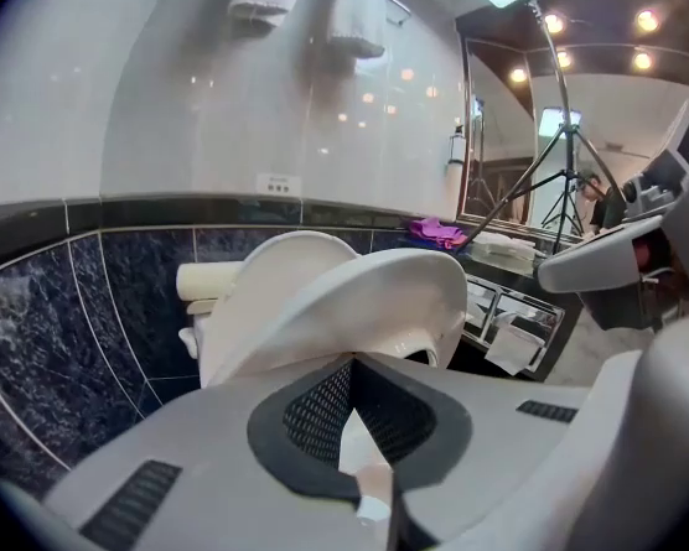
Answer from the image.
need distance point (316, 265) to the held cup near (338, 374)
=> not visible
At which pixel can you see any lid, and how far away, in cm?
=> (272, 269), 25.4 cm
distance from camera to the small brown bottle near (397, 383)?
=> not visible
